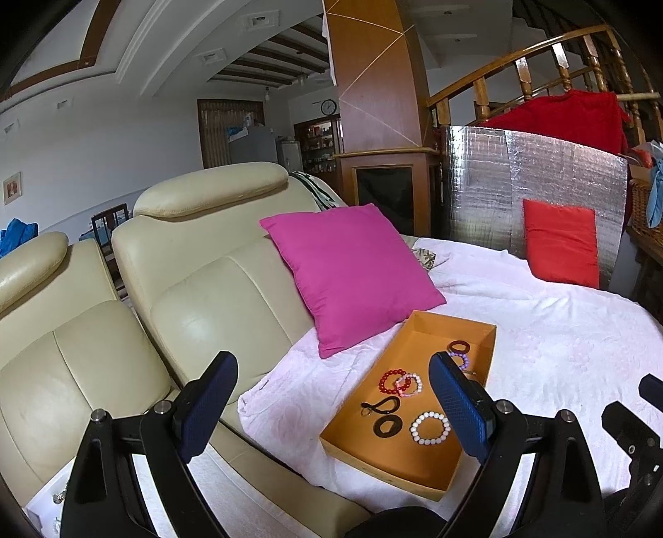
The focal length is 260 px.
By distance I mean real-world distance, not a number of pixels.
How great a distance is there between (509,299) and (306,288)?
61.1 centimetres

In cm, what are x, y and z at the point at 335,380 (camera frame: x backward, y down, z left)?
(-48.4, 19.2, -0.8)

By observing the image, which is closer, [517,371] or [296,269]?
[517,371]

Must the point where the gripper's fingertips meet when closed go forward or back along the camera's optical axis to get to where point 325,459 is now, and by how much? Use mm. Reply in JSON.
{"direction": "forward", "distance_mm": 213}

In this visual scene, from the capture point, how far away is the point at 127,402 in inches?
14.77

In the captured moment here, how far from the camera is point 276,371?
20.40 inches

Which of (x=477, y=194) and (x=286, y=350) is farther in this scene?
(x=477, y=194)

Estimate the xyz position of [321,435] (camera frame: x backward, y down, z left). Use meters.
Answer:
(-0.317, 0.214, 0.013)

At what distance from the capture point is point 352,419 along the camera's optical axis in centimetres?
37.7

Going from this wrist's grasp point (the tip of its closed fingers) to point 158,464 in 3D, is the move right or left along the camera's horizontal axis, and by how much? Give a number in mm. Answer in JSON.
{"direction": "left", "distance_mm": 48}

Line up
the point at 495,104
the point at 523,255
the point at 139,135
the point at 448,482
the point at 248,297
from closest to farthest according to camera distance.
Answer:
the point at 448,482 < the point at 248,297 < the point at 523,255 < the point at 139,135 < the point at 495,104

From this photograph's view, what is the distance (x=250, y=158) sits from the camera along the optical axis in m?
3.731

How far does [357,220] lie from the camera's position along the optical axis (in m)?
0.670

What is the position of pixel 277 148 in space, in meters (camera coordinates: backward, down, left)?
(-3.988, -2.410, 0.952)

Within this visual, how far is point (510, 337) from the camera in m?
0.489

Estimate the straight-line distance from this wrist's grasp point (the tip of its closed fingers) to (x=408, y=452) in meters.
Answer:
0.305

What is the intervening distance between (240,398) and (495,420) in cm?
50.3

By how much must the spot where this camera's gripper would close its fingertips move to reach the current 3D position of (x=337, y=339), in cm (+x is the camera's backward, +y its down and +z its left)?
(-41.2, 8.4, -1.6)

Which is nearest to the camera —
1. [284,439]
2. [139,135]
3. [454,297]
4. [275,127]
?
[284,439]

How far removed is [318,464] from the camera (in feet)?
1.121

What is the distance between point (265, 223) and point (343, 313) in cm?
30.7

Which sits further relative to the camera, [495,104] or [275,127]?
[275,127]

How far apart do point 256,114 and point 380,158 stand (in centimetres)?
444.2

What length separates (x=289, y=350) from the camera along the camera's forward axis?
1.827 feet

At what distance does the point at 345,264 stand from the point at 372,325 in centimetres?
15.1

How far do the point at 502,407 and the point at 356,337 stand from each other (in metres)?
0.494

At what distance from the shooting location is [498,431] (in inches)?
2.28
